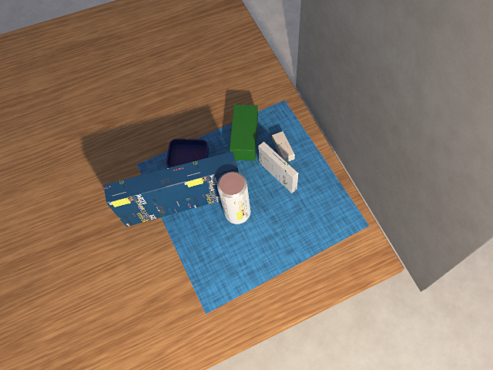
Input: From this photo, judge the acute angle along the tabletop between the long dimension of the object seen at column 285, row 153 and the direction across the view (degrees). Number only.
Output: 69
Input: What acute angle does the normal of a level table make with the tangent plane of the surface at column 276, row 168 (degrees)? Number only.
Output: 1
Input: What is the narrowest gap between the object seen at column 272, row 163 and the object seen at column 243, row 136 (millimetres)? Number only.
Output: 11
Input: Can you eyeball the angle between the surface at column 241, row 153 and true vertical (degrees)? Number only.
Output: 1
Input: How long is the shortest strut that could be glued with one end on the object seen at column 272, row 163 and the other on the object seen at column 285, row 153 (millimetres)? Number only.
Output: 22
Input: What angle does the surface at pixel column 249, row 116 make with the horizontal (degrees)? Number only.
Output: 0
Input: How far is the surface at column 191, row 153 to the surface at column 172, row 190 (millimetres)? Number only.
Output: 168
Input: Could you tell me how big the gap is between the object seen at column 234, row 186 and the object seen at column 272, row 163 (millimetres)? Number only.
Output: 84
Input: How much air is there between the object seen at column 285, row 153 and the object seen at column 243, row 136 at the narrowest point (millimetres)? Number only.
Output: 34
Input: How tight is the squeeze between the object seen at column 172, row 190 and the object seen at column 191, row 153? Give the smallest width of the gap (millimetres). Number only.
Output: 36
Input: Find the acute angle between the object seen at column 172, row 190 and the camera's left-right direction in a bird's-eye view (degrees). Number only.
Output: 15
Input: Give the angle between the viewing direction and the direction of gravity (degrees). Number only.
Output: 27
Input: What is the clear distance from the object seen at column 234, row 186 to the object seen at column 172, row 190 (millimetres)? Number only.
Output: 10
